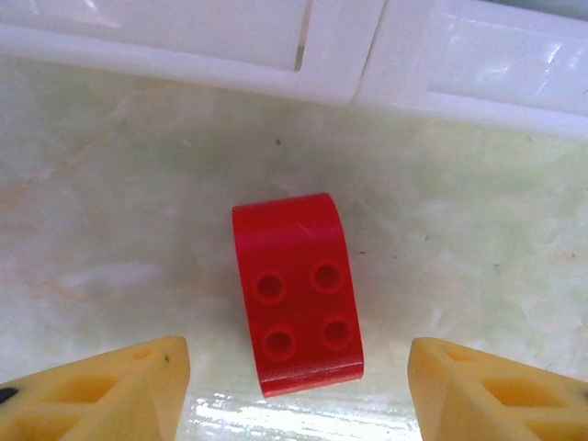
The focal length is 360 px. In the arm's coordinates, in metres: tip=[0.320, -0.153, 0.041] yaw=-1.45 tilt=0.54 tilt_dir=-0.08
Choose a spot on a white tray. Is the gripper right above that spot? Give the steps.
White tray: pixel (322, 64)
Going straight down, the gripper lands at: (295, 325)
Error right in the picture: about 0.003 m
Error up in the picture: about 0.067 m
Picture right, in the arm's axes = (cos(yaw), sin(yaw)) = (cos(-1.45), sin(-1.45)) = (0.121, -0.993)
Picture up, in the arm's axes = (-sin(yaw), cos(yaw)) = (0.993, 0.121)
Move = error right * picture right + error up * picture up = 0.003 * (0.121, -0.993) + 0.067 * (0.993, 0.121) = (0.067, 0.005) m
Goal = tip + move = (0.320, -0.153) + (0.067, 0.005) = (0.387, -0.148) m
Distance to move = sqrt(0.067^2 + 0.005^2) = 0.067 m
Lined up (within 0.02 m)? 0.067 >= 0.02, so no
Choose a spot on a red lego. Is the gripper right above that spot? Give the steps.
Red lego: pixel (296, 294)
Going straight down, the gripper lands at: (295, 325)
Error right in the picture: about 0.000 m
Error up in the picture: about 0.009 m
Picture right, in the arm's axes = (cos(yaw), sin(yaw)) = (cos(-1.45), sin(-1.45)) = (0.121, -0.993)
Picture up, in the arm's axes = (-sin(yaw), cos(yaw)) = (0.993, 0.121)
Move = error right * picture right + error up * picture up = 0.000 * (0.121, -0.993) + 0.009 * (0.993, 0.121) = (0.009, 0.001) m
Goal = tip + move = (0.320, -0.153) + (0.009, 0.001) = (0.329, -0.152) m
Distance to move = sqrt(0.009^2 + 0.001^2) = 0.009 m
Lined up (within 0.02 m)? 0.009 < 0.02, so yes
